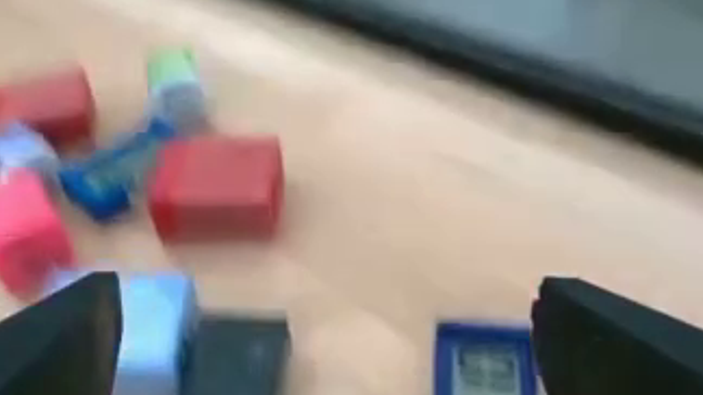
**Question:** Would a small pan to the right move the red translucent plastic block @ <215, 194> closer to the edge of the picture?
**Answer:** Yes

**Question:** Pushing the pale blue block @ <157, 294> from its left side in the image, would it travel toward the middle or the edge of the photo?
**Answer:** The middle

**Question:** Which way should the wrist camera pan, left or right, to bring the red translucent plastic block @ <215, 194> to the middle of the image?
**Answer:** Left

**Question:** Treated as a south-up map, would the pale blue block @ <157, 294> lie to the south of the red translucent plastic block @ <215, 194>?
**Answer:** No

